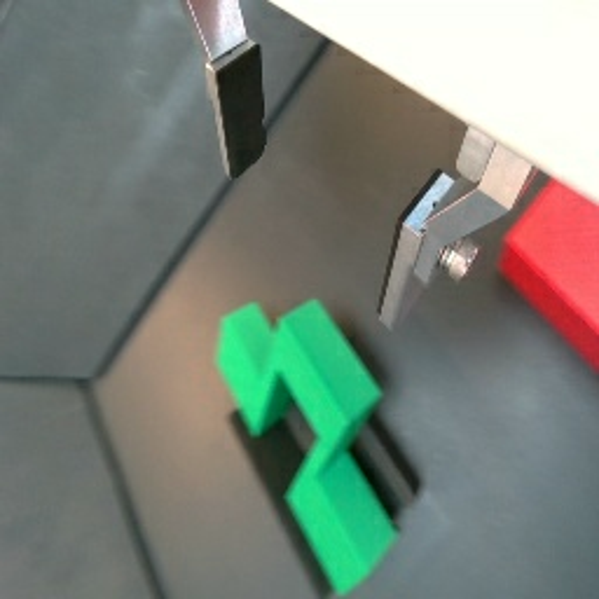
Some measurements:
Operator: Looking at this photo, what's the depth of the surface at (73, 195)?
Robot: About 34.6 centimeters
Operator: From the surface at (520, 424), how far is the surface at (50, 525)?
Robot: About 39.7 centimeters
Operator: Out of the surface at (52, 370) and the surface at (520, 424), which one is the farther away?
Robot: The surface at (52, 370)
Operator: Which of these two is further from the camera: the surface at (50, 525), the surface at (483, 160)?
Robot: The surface at (50, 525)
